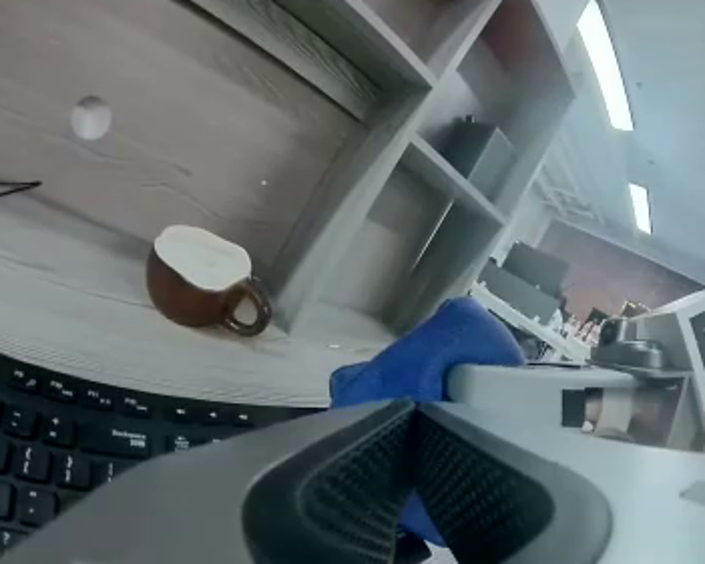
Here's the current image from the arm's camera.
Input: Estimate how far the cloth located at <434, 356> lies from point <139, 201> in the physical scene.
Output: 38.8 centimetres
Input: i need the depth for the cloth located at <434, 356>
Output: 17.2 centimetres
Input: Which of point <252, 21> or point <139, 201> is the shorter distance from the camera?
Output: point <252, 21>
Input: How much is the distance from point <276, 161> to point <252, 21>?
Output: 17.8 centimetres
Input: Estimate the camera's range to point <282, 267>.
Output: 43.7 centimetres
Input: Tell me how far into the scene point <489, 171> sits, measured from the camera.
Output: 43.9 centimetres
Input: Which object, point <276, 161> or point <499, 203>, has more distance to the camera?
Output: point <499, 203>
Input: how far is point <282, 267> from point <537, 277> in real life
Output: 246.9 centimetres
